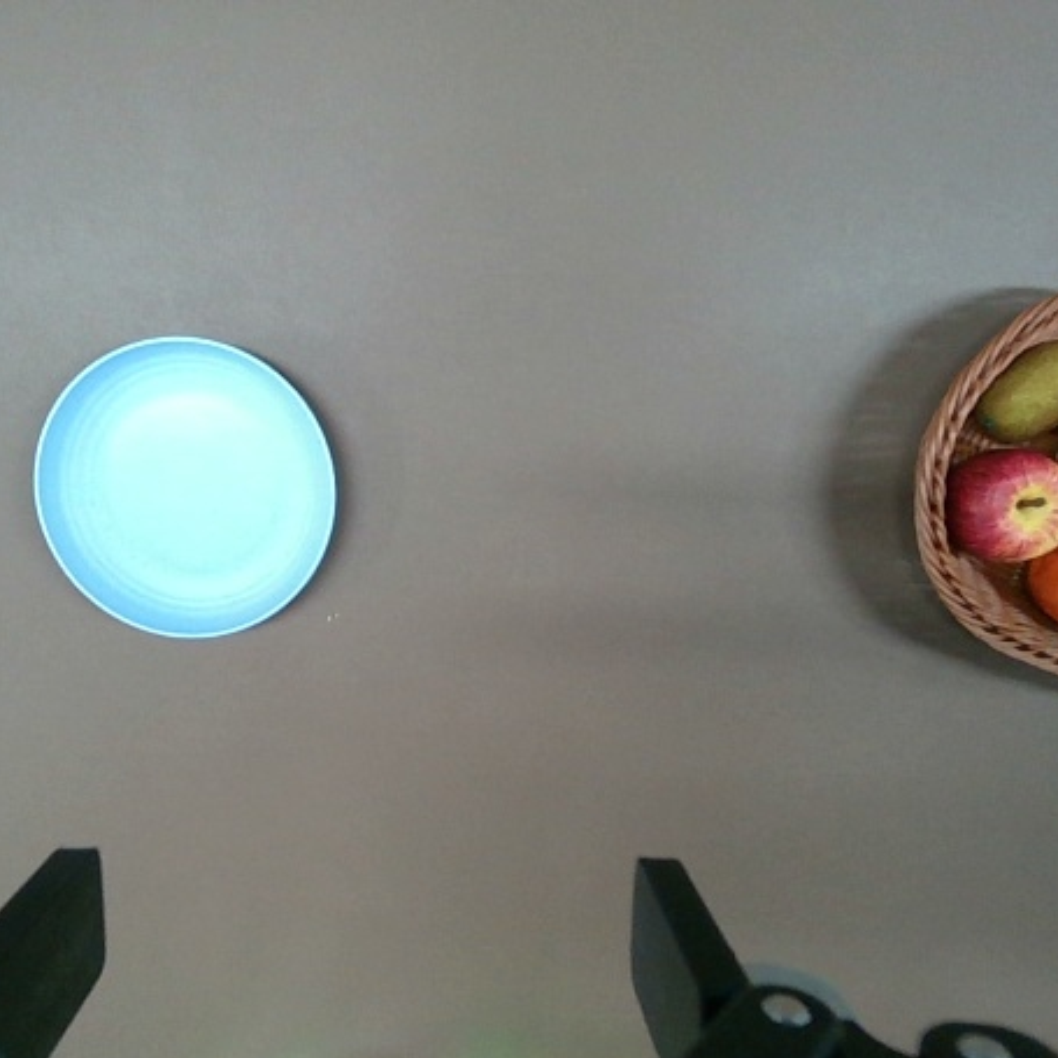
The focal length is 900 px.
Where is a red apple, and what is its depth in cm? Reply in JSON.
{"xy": [1010, 505], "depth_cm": 54.1}
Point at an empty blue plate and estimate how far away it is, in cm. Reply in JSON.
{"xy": [184, 484], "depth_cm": 60.9}
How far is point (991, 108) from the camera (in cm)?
56.2
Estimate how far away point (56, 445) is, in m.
0.589
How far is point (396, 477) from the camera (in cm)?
61.3
